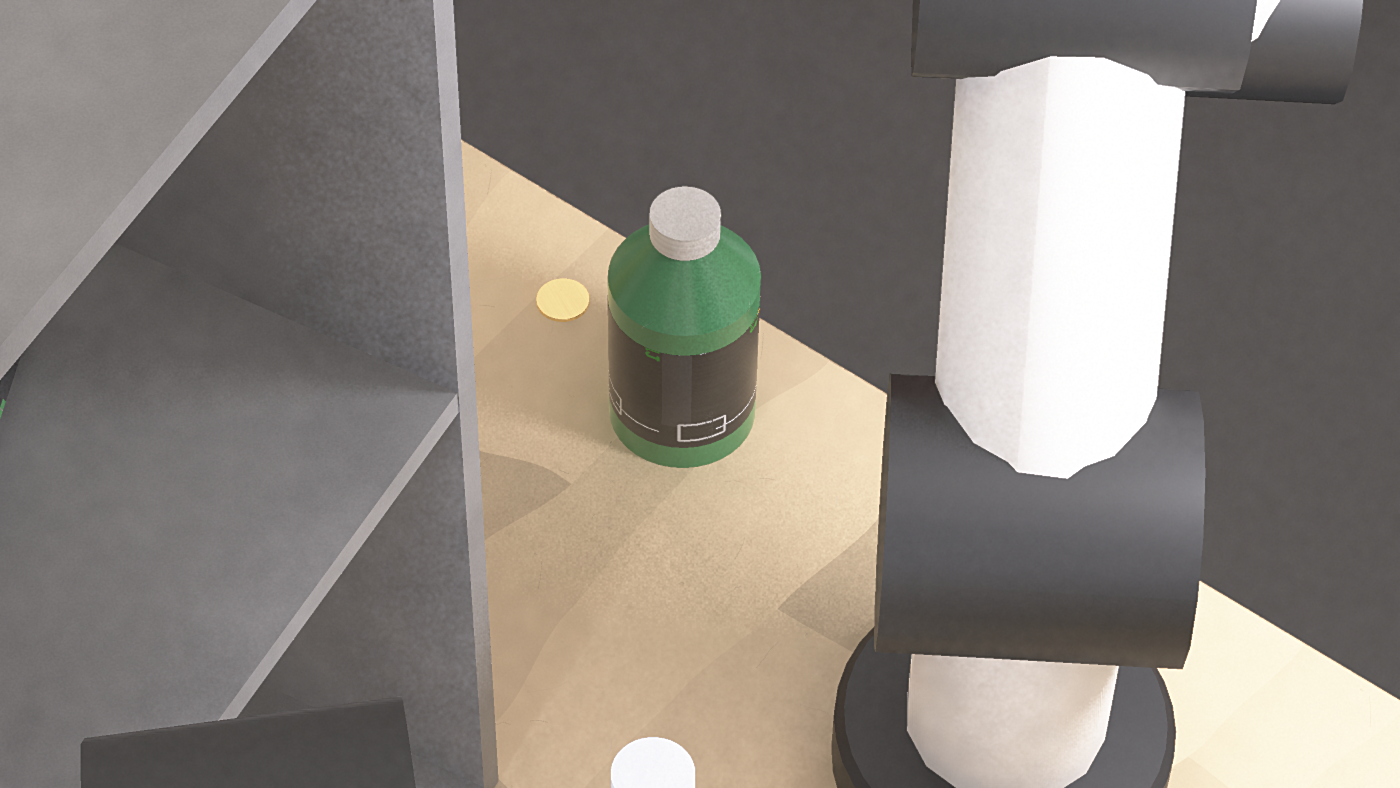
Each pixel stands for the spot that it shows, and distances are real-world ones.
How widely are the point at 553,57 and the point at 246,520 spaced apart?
4.798ft

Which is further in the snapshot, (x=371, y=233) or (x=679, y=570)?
(x=679, y=570)

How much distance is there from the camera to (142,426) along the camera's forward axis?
1265 mm

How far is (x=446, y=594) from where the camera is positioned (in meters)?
1.384

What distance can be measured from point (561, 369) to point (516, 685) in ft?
0.564

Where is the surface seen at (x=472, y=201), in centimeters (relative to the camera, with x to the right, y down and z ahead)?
(-10.7, -9.1, 169.6)

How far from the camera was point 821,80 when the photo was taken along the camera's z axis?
104.80 inches

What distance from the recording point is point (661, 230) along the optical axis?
1.509m

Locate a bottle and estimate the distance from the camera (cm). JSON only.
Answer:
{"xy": [683, 334], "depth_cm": 152.7}

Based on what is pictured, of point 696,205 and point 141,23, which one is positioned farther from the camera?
point 696,205

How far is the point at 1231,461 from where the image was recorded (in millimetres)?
2450

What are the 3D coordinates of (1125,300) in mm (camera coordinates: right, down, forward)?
(154, -34, 1305)

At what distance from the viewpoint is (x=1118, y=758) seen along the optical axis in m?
1.470

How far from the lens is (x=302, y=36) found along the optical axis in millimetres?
1166

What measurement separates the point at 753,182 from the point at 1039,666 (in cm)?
125.0

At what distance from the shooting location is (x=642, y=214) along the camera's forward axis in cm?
257.9

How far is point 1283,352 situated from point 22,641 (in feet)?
4.762

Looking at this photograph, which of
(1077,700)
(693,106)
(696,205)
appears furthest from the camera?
(693,106)
